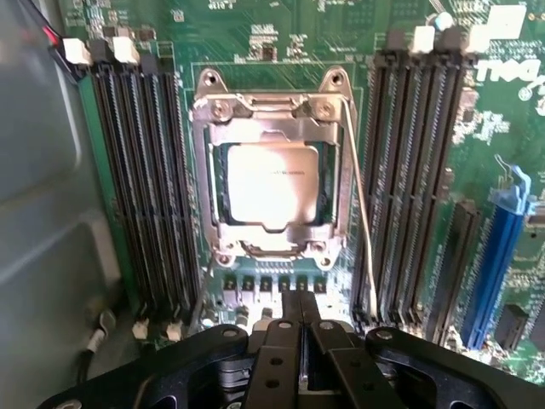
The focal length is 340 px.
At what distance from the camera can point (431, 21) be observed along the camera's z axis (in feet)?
0.447

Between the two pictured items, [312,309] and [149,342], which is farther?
[149,342]

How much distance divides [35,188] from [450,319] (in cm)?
21.7

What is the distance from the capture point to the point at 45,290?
0.144 m

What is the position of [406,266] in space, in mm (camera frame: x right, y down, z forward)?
(73, 31, 181)

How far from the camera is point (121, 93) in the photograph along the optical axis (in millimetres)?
151

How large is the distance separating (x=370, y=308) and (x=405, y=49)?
13.5cm

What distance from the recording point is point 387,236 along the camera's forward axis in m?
0.174

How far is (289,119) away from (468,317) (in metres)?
0.154

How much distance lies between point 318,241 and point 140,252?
10.0 cm

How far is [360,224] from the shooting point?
174 millimetres

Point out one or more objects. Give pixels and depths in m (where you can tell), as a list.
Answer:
- cpu (272, 183): 0.161 m
- green motherboard (280, 34): 0.142 m
- thin wire lever (366, 232)

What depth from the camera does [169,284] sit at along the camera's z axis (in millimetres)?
197

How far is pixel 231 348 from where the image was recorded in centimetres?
9.5

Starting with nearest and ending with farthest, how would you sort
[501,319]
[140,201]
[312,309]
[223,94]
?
1. [312,309]
2. [223,94]
3. [140,201]
4. [501,319]

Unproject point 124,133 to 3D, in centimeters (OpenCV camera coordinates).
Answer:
(-7.0, -3.6, 16.0)

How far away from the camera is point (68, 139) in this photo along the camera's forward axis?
0.507ft

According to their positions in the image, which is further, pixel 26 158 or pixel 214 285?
pixel 214 285
